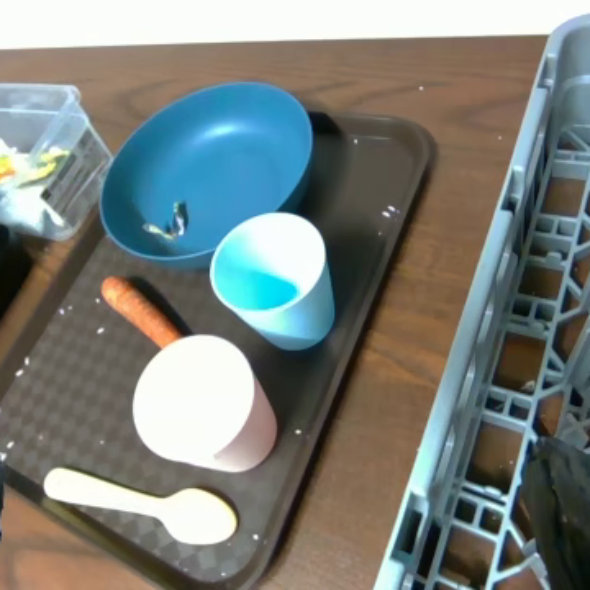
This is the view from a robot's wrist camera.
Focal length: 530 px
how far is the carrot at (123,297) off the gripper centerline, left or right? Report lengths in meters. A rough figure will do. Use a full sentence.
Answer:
The left-right offset of the carrot at (123,297) with respect to the end effector is 0.11 m left.
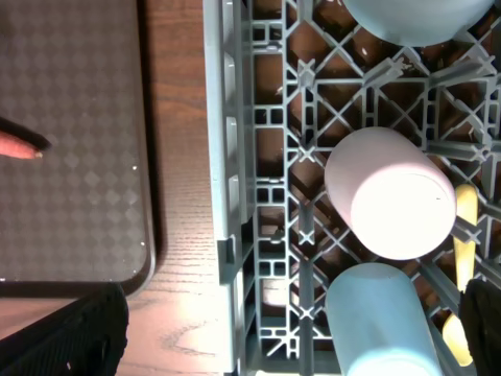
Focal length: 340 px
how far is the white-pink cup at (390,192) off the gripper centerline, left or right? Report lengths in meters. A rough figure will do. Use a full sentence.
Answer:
The left-right offset of the white-pink cup at (390,192) with respect to the end effector is 0.05 m right.
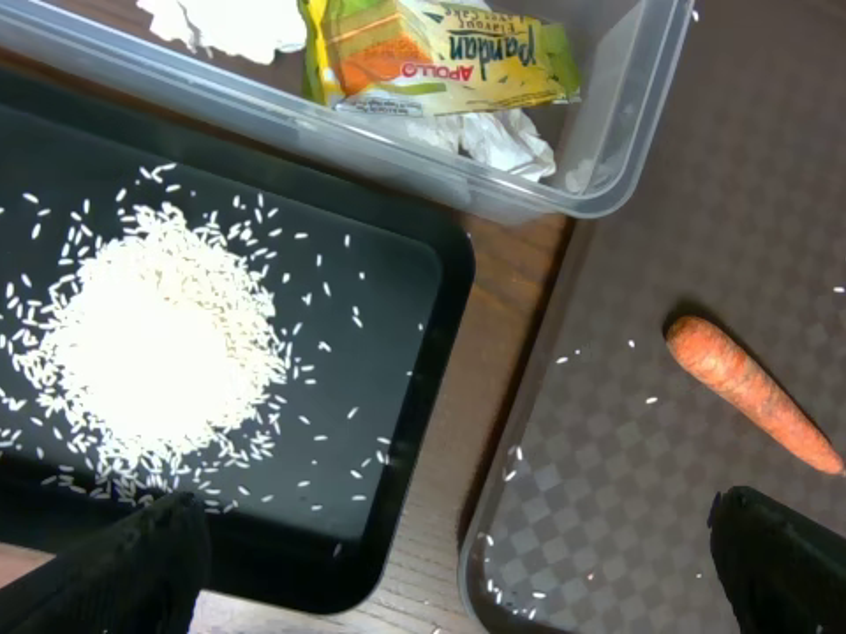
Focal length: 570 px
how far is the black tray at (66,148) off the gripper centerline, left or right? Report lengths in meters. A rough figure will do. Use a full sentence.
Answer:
The left-right offset of the black tray at (66,148) with respect to the end effector is 0.19 m left.
